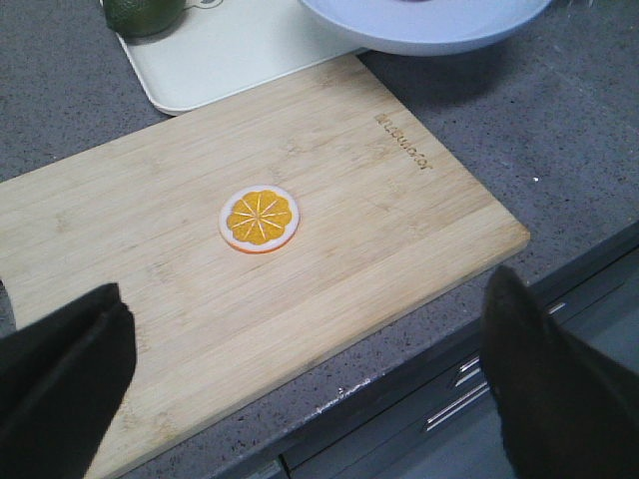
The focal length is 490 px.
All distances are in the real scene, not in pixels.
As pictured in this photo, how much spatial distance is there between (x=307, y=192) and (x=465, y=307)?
139 mm

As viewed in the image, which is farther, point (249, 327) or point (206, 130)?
point (206, 130)

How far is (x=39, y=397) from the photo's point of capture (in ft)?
0.232

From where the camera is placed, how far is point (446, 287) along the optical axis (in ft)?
1.051

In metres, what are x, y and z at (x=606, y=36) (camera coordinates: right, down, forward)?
(0.274, -0.173, 0.472)

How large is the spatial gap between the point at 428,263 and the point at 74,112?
339 mm

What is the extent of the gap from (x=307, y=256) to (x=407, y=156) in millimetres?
118

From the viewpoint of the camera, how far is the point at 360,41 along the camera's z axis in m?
0.383

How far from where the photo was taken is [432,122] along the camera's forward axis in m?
0.416

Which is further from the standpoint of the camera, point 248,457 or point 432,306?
point 432,306

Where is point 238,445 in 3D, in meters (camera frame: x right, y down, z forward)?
(-0.045, 0.126, 0.273)

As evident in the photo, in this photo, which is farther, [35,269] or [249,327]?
[35,269]

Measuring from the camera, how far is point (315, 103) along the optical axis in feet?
1.381

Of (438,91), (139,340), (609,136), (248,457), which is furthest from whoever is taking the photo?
(438,91)

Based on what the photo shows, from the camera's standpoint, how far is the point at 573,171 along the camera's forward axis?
1.239ft

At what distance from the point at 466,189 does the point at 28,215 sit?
32.0 centimetres

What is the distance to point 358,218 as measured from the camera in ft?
1.152

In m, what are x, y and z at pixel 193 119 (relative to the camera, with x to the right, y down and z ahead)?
(-0.107, -0.083, 0.413)

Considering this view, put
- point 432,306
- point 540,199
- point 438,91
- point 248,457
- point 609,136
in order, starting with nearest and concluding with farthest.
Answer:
point 248,457 < point 432,306 < point 540,199 < point 609,136 < point 438,91

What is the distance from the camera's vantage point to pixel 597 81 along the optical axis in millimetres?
435

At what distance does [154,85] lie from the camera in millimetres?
458

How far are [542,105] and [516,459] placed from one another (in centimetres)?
39.3

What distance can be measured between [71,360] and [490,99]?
16.42 inches
